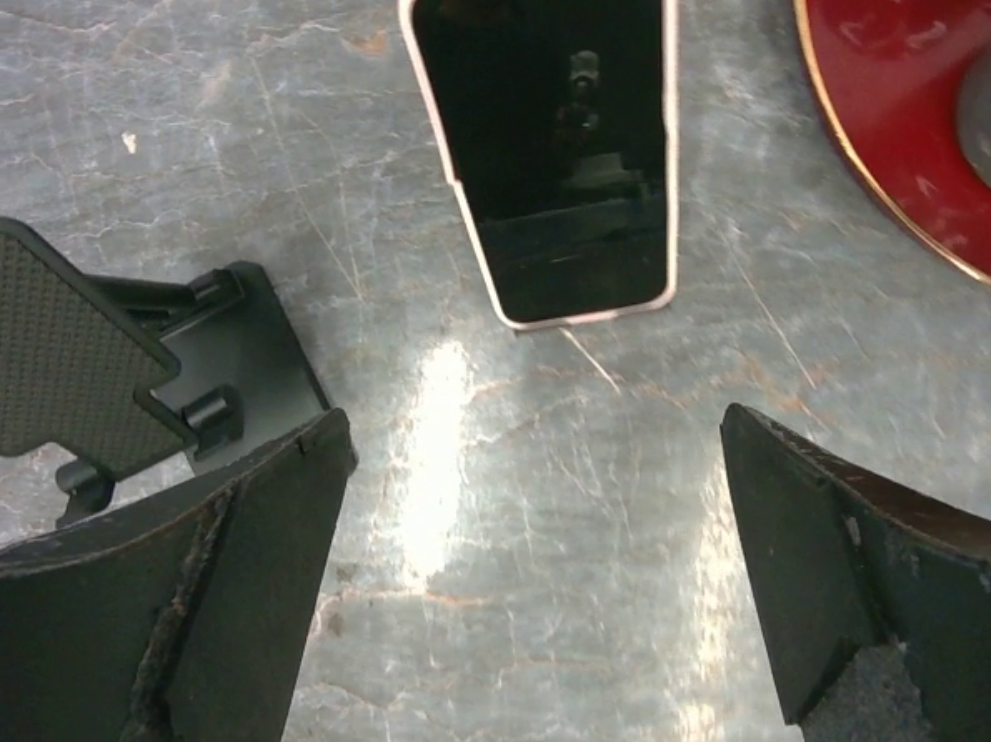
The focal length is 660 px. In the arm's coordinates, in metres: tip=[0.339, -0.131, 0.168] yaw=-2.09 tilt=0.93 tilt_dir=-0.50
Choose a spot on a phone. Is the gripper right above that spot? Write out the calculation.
Phone: at (542, 44)
Where the gripper would land: (549, 400)
Offset right in the picture ≈ 0.002 m
Offset up in the picture ≈ 0.106 m
Picture right, in the arm's axes = (cos(yaw), sin(yaw)) = (cos(-2.09), sin(-2.09)) = (-0.496, -0.868)
Picture up, in the arm's axes = (-sin(yaw), cos(yaw)) = (0.868, -0.496)
Move = offset right × picture right + offset up × picture up = 0.002 × (-0.496, -0.868) + 0.106 × (0.868, -0.496) = (0.091, -0.054) m
New position = tip + move = (0.339, -0.131) + (0.091, -0.054) = (0.430, -0.185) m
Distance to move = √(0.091² + (-0.054)²) = 0.106 m
Lined up (within 0.02 m)? 0.106 ≥ 0.02, so no
